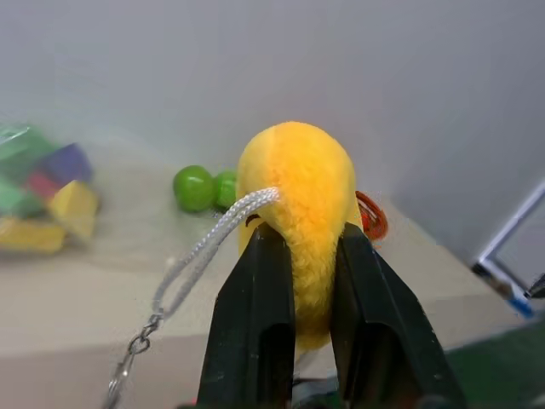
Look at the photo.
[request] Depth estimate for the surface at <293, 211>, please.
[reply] about 7.5 cm
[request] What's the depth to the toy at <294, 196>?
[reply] about 7.6 cm
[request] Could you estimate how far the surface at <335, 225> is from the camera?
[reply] about 7.7 cm
